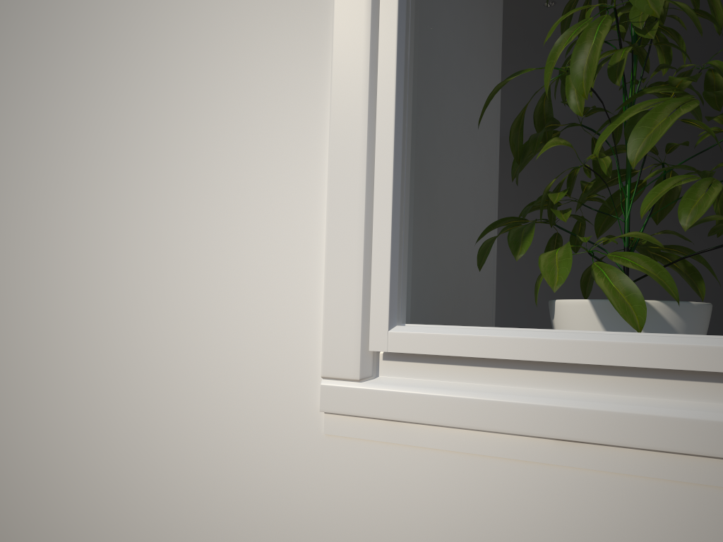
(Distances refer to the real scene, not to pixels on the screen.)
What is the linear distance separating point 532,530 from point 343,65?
1.44ft

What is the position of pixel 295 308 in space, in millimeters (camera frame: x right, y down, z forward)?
(-64, 13, 607)

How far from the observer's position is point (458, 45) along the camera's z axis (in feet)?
3.33

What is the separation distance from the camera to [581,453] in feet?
1.57

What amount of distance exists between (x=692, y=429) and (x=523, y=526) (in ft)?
0.49

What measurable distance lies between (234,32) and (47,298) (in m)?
0.40

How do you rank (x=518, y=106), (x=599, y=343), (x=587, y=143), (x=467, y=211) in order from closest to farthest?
(x=599, y=343), (x=467, y=211), (x=518, y=106), (x=587, y=143)

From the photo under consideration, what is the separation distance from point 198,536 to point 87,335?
0.89 ft

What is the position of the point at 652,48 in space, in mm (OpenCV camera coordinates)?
(1741, -1478, 3741)

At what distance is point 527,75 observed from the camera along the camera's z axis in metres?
4.21

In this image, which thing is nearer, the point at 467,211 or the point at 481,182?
the point at 467,211

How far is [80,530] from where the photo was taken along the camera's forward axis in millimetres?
729

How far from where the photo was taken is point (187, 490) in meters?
0.66

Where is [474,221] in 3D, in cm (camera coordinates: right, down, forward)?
(20, -13, 110)

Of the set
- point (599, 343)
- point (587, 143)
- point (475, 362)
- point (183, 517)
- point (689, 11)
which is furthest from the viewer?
point (587, 143)

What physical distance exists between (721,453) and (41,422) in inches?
28.6

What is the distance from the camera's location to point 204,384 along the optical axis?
65 centimetres

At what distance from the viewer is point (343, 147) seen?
0.58 m

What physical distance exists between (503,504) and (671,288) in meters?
0.23

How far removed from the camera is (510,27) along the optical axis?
11.6 feet

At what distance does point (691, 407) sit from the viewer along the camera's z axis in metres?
0.45

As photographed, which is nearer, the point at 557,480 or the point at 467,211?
the point at 557,480

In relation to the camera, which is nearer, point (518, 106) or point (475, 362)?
point (475, 362)
